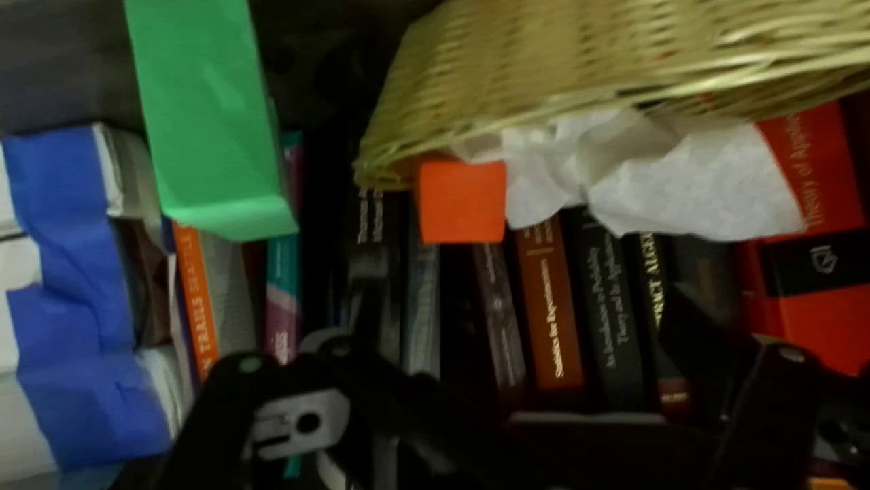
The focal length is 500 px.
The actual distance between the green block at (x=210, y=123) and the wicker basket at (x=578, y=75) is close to 113 millimeters.
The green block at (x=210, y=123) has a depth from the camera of 155 millimeters.
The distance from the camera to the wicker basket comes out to 147 millimeters.
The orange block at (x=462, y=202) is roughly 37 millimeters across.
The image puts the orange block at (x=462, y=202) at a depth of 206 millimeters.
